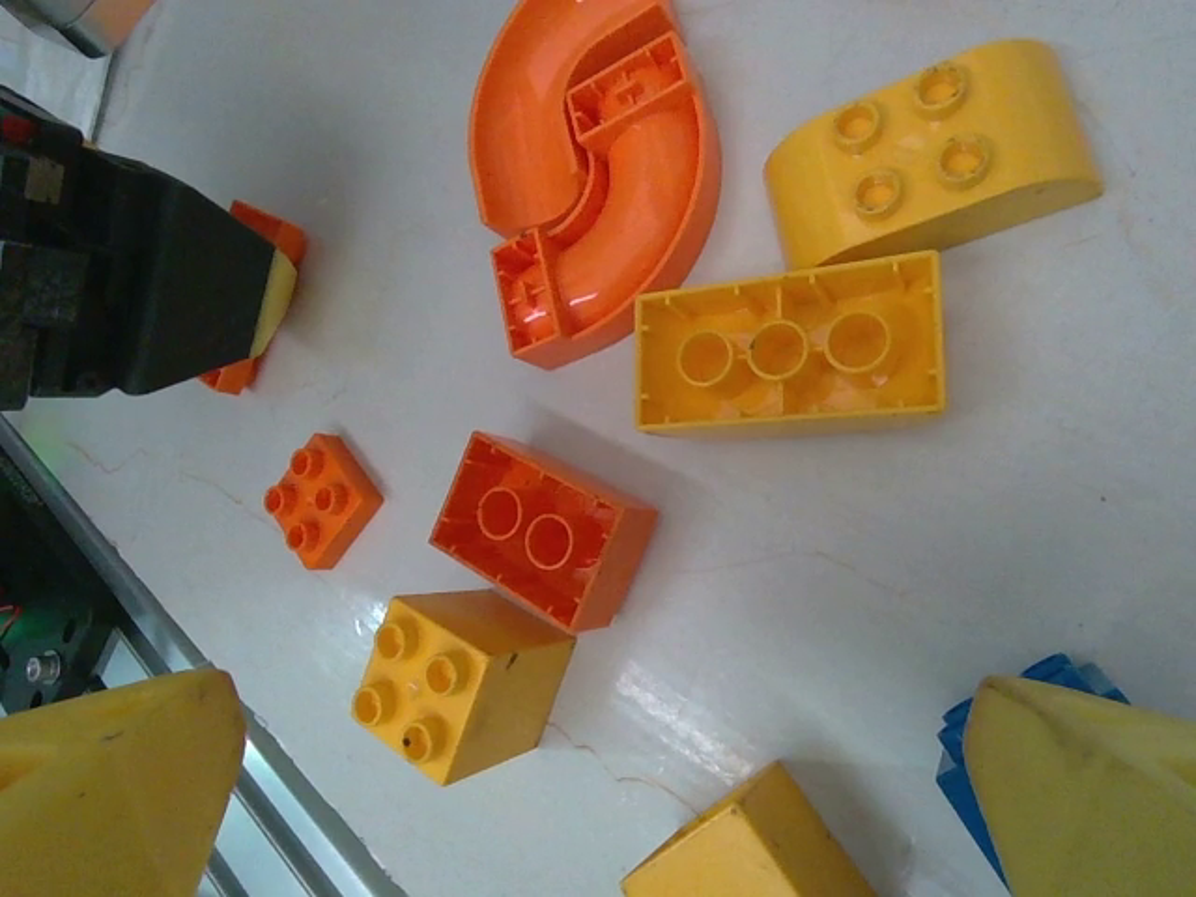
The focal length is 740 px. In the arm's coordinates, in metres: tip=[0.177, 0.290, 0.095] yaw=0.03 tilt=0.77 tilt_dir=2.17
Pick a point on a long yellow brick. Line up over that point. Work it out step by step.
Long yellow brick: pixel (789, 346)
Going straight down, the gripper lands at: (772, 649)
Offset right in the picture ~ 0.010 m
Offset up in the picture ~ 0.065 m
Picture right, in the arm's axes = (cos(yaw), sin(yaw)) = (cos(0.03), sin(0.03)) = (1.000, 0.030)
Picture up, in the arm's axes = (-sin(yaw), cos(yaw)) = (-0.030, 1.000)
Move = offset right * picture right + offset up * picture up = 0.010 * (1.000, 0.030) + 0.065 * (-0.030, 1.000) = (0.008, 0.065) m
Goal = tip + move = (0.177, 0.290) + (0.008, 0.065) = (0.185, 0.355) m
Distance to move = sqrt(0.008**2 + 0.065**2) = 0.065 m
Already lined up (within 0.02 m)? 0.065 >= 0.02, so no
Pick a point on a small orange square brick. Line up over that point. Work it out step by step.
Small orange square brick: pixel (322, 498)
Going straight down, the gripper lands at: (772, 649)
Offset right in the picture ~ -0.135 m
Offset up in the picture ~ 0.038 m
Picture right, in the arm's axes = (cos(yaw), sin(yaw)) = (cos(0.03), sin(0.03)) = (1.000, 0.030)
Picture up, in the arm's axes = (-sin(yaw), cos(yaw)) = (-0.030, 1.000)
Move = offset right * picture right + offset up * picture up = -0.135 * (1.000, 0.030) + 0.038 * (-0.030, 1.000) = (-0.136, 0.034) m
Goal = tip + move = (0.177, 0.290) + (-0.136, 0.034) = (0.041, 0.324) m
Distance to move = sqrt((-0.136)**2 + 0.034**2) = 0.140 m
Already lined up (within 0.02 m)? 0.140 >= 0.02, so no
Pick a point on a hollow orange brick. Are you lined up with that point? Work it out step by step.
Hollow orange brick: pixel (542, 529)
Going straight down, the gripper lands at: (772, 649)
Offset right in the picture ~ -0.050 m
Offset up in the picture ~ 0.027 m
Picture right, in the arm's axes = (cos(yaw), sin(yaw)) = (cos(0.03), sin(0.03)) = (1.000, 0.030)
Picture up, in the arm's axes = (-sin(yaw), cos(yaw)) = (-0.030, 1.000)
Move = offset right * picture right + offset up * picture up = -0.050 * (1.000, 0.030) + 0.027 * (-0.030, 1.000) = (-0.051, 0.025) m
Goal = tip + move = (0.177, 0.290) + (-0.051, 0.025) = (0.126, 0.315) m
Distance to move = sqrt((-0.051)**2 + 0.025**2) = 0.057 m
Lined up (within 0.02 m)? 0.057 >= 0.02, so no
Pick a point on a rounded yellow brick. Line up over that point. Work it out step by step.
Rounded yellow brick: pixel (935, 150)
Going straight down, the gripper lands at: (772, 649)
Offset right in the picture ~ 0.041 m
Offset up in the picture ~ 0.100 m
Picture right, in the arm's axes = (cos(yaw), sin(yaw)) = (cos(0.03), sin(0.03)) = (1.000, 0.030)
Picture up, in the arm's axes = (-sin(yaw), cos(yaw)) = (-0.030, 1.000)
Move = offset right * picture right + offset up * picture up = 0.041 * (1.000, 0.030) + 0.100 * (-0.030, 1.000) = (0.038, 0.101) m
Goal = tip + move = (0.177, 0.290) + (0.038, 0.101) = (0.215, 0.391) m
Distance to move = sqrt(0.038**2 + 0.101**2) = 0.108 m
Already lined up (within 0.02 m)? 0.108 >= 0.02, so no
